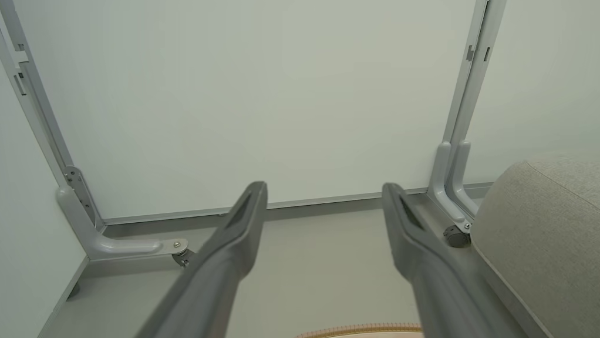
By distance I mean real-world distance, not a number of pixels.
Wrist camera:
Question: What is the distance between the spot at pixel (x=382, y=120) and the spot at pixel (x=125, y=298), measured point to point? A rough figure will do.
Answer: 75 centimetres

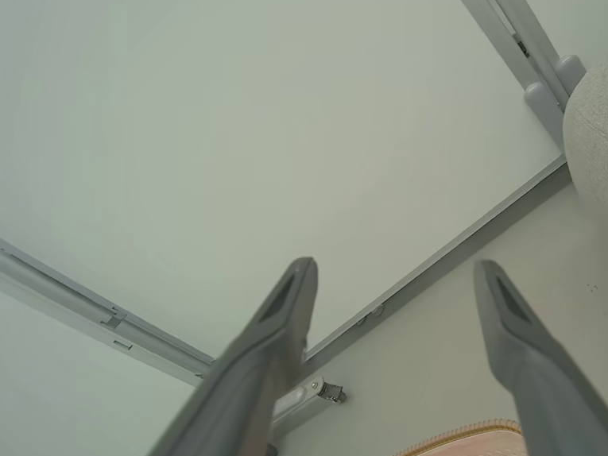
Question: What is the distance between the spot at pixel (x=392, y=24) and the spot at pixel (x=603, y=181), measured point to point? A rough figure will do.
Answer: 45 centimetres

